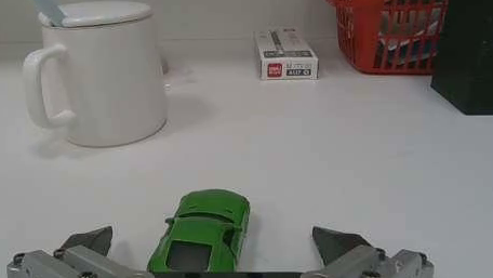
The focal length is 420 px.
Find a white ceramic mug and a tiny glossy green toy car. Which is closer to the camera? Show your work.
White ceramic mug: pixel (104, 73), depth: about 29.7 cm
Tiny glossy green toy car: pixel (203, 228), depth: about 19.3 cm
Compare the depths: 19.3 < 29.7
Closer: tiny glossy green toy car
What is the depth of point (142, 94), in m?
0.32
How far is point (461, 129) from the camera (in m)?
0.32
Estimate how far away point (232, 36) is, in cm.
61.0
